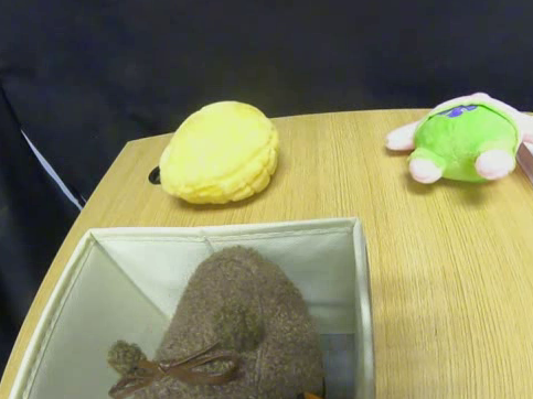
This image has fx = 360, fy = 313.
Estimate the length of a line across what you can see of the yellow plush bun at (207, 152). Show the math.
True span ≈ 14.3 cm
Edge pixels: (163, 152), (276, 152)
Span in pixels = 276 - 163 = 113 px
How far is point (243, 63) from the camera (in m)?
0.60
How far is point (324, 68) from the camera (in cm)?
59.2
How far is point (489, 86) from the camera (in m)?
0.54
